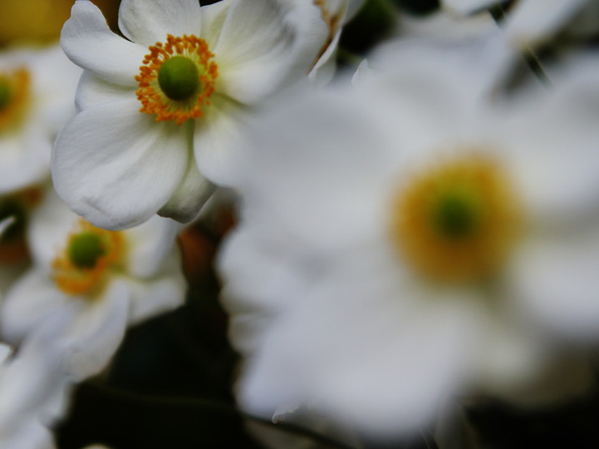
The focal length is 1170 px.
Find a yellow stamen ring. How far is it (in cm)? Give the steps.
Location: (456, 221)
Edge pixels: (407, 262), (506, 180)
Size in pixels = sqrt((506 - 407)^2 + (262 - 180)^2) = 129 px
Actual size: about 1.8 cm
Depth = focal length * actual size / size in pixels = 1170 * 1.8 / 129 = 16.3 cm
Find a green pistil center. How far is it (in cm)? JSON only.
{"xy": [457, 214], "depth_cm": 16.3}
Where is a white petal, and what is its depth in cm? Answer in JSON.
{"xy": [269, 34], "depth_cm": 23.8}
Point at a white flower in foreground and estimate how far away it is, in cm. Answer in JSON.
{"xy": [175, 87], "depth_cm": 24.0}
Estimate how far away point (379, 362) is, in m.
0.160
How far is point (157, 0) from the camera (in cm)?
24.1
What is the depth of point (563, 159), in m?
0.158
